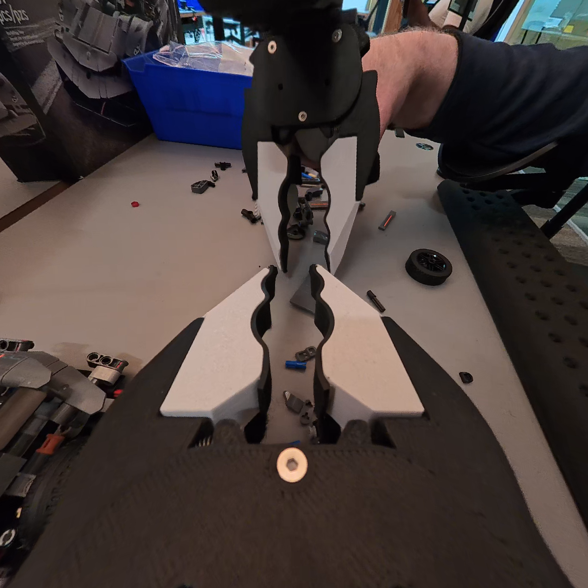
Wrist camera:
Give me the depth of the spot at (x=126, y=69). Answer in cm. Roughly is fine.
37 centimetres.

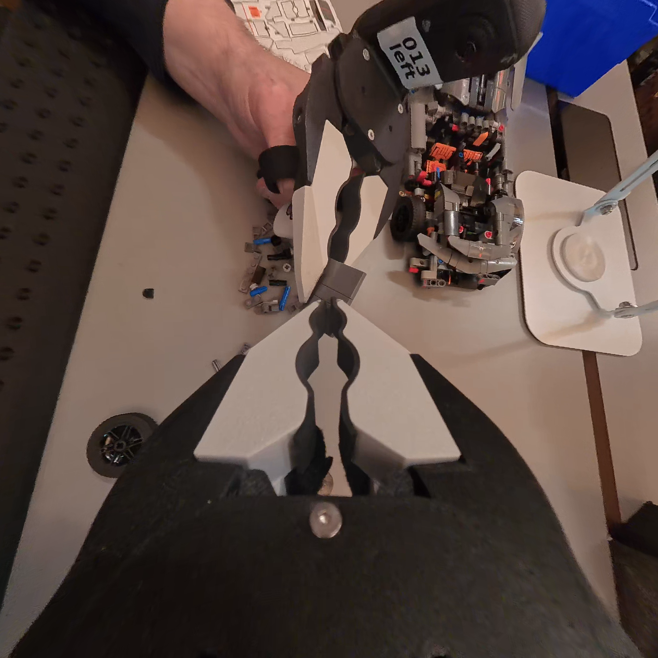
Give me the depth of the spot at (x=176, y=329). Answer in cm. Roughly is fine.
23 centimetres.

